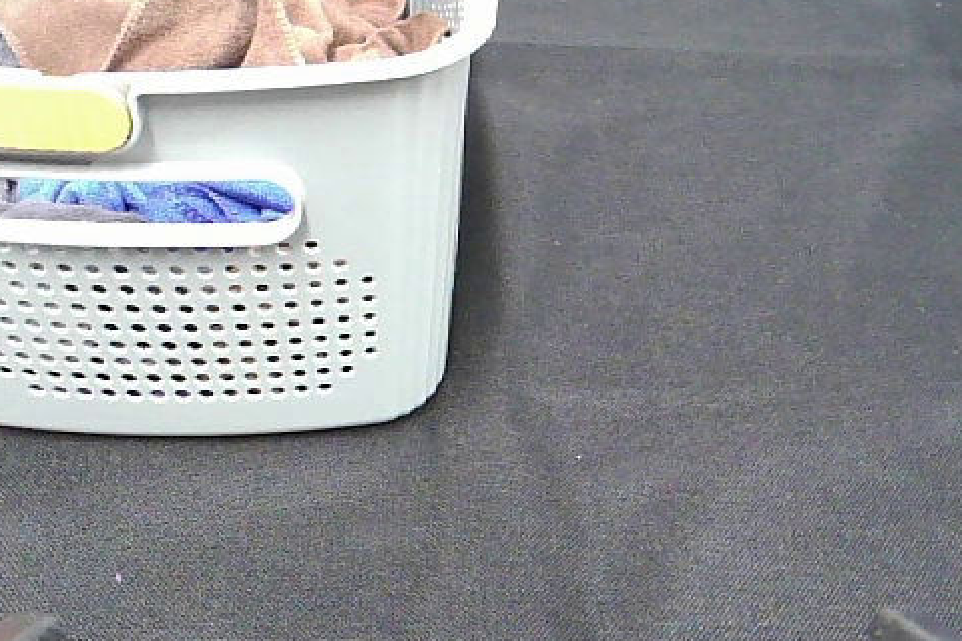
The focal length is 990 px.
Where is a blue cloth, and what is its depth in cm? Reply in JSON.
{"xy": [181, 201], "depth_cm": 37.4}
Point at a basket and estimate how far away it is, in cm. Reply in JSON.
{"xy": [298, 322], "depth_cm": 39.0}
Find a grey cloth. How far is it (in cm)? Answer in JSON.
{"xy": [780, 382], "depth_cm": 46.4}
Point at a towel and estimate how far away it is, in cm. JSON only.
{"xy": [65, 31], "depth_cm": 49.9}
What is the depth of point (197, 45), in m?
0.472
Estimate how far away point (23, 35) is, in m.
0.498
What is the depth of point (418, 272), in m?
0.381
